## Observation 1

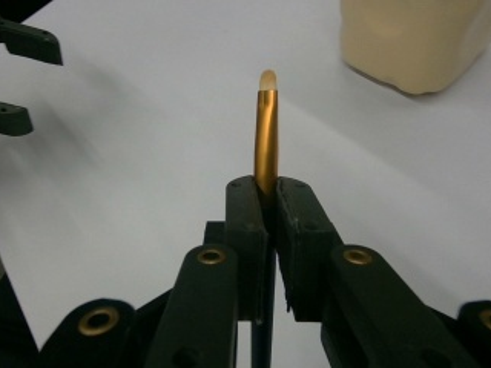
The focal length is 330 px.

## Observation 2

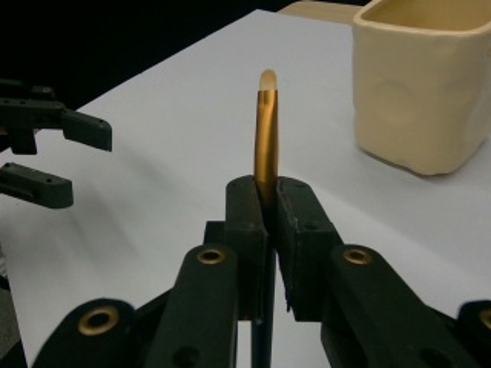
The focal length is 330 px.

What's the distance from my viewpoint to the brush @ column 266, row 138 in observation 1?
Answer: approx. 8.6 centimetres
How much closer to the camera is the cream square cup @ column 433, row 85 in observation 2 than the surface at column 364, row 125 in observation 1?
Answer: 3.9 centimetres
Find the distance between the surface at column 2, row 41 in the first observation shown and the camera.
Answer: approx. 23.6 centimetres
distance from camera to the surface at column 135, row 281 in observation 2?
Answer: approx. 24.9 centimetres
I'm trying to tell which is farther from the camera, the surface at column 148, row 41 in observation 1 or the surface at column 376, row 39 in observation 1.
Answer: the surface at column 148, row 41 in observation 1
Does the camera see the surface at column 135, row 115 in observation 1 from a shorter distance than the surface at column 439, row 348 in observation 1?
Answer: no
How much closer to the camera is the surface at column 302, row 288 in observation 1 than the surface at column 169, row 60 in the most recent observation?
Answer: 46.0 centimetres
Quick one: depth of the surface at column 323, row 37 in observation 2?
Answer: approx. 46.1 centimetres
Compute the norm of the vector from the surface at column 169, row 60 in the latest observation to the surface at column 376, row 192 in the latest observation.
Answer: approx. 41.1 centimetres
